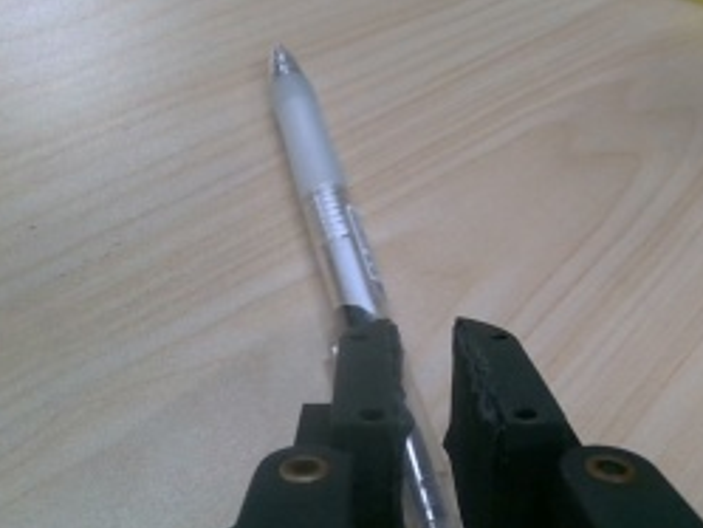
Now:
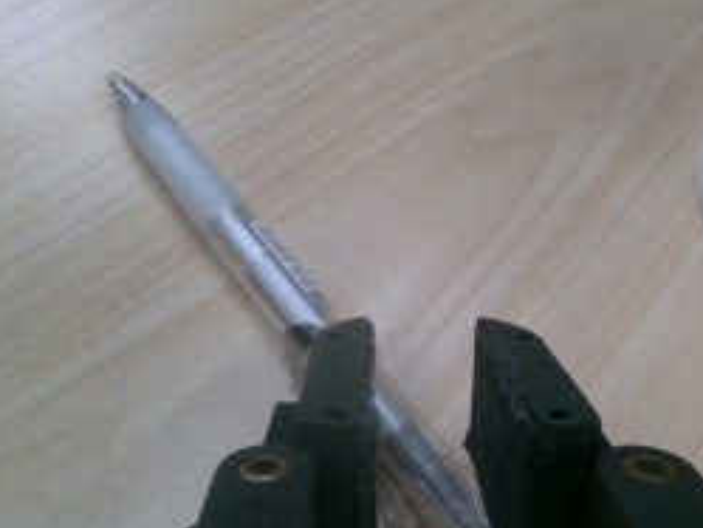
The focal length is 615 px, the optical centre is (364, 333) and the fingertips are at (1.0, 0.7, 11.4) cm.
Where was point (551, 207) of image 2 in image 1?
[638, 220]
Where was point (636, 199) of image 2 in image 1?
out of view
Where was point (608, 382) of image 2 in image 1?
[677, 391]
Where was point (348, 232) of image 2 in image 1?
[459, 222]
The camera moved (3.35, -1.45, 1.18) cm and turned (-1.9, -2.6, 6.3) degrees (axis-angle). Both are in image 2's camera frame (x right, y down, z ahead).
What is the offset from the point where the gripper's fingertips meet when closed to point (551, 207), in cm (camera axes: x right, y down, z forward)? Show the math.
Match in image 1: (638, 220)
Lens distortion: small
With the camera's turn undone = (638, 220) rotated by (1.9, 2.6, -6.3) degrees = (659, 164)
Disparity in x = 659 − 551 = 108 px
Pixels from centre = 659 − 364 = 295 px
Depth = (focal length × move right − pixels from centre × move ahead) / disparity = (615 × 3.35 − 295 × 1.18) / 108 = (2060.25 − 348.1) / 108 = 1712.15 / 108 = 15.9 cm
Right of the camera = (x − centre x) × depth / focal length = (551 − 364) × 15.9 / 615 = 4.8 cm
Down from the camera = (y − centre y) × depth / focal length = (207 − 333) × 15.9 / 615 = -3.3 cm
Offset = (right, down, depth) − fingertips = (4.8, -3.3, 15.9) − (1.0, 0.7, 11.4) = (3.8, -4.0, 4.5) cm
Would the fingertips close on that exact spot? no
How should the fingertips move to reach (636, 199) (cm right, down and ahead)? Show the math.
Match in image 1: out of view, so can't triangulate
Estimated depth ≈ 16.4 cm
Right of the camera = (x − centre x) × depth / focal length = (636 − 364) × 16.4 / 615 = 7.3 cm
Down from the camera = (y − centre y) × depth / focal length = (199 − 333) × 16.4 / 615 = -3.6 cm
Offset = (right, down, depth) − fingertips = (7.3, -3.6, 16.4) − (1.0, 0.7, 11.4) = (6.3, -4.3, 5.0) cm
Would the fingertips close on that exact spot? no
